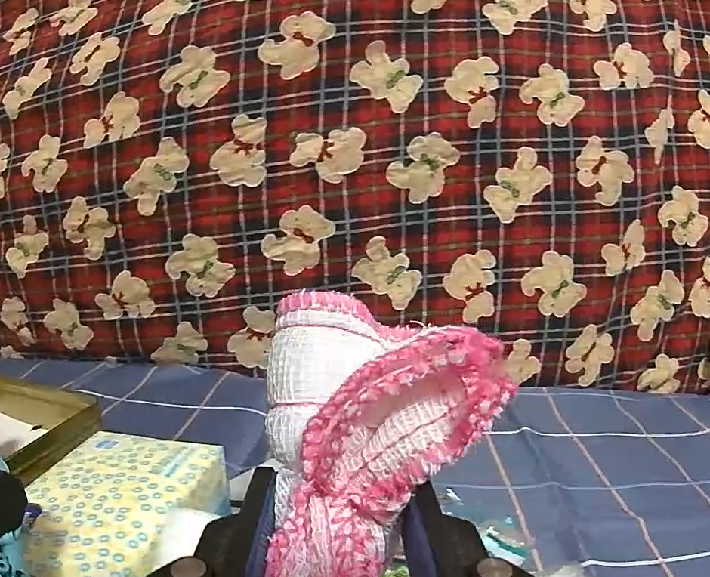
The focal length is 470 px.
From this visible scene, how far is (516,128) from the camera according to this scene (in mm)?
462

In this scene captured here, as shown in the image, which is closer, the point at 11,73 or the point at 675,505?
the point at 675,505

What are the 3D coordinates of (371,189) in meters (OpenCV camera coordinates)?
(0.018, -0.102, 0.469)

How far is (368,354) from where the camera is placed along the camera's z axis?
0.120 meters

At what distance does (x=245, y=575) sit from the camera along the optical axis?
0.071 meters

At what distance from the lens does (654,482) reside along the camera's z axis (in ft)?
0.980

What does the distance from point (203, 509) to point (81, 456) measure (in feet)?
0.257

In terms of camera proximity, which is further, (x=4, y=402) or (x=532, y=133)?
(x=532, y=133)

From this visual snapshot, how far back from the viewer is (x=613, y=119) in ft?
1.453

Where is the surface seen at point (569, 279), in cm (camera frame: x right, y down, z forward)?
(23.9, -1.7, 48.1)

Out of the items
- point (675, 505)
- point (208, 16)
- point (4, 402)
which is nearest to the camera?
point (675, 505)

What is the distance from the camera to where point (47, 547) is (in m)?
0.140

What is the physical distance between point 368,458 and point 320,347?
0.110ft

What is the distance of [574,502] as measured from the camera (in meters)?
0.280

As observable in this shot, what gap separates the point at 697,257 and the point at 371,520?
0.562 m

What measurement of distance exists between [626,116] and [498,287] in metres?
0.257

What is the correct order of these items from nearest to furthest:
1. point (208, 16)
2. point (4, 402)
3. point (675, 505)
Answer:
1. point (675, 505)
2. point (4, 402)
3. point (208, 16)

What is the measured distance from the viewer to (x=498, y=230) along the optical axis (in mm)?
482

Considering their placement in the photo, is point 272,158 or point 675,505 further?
point 272,158

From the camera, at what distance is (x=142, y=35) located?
432 mm

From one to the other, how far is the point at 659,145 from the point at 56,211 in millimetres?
704

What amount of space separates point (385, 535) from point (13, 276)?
1.957ft

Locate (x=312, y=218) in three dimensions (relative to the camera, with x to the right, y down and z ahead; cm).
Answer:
(-4.3, -7.3, 47.5)
